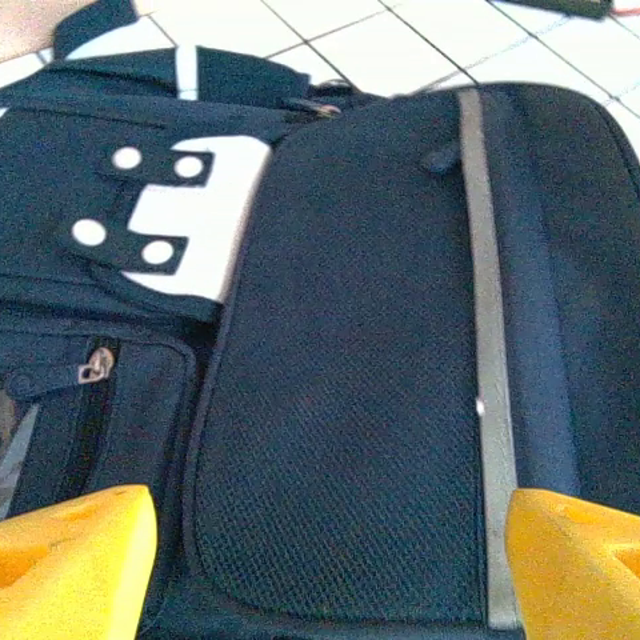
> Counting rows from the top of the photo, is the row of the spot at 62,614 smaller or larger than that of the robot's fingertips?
larger
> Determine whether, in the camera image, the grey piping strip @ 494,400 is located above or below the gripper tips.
above
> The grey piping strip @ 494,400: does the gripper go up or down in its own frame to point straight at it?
down
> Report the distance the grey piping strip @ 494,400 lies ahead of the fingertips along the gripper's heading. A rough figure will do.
7 centimetres
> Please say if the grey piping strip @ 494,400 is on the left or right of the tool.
right
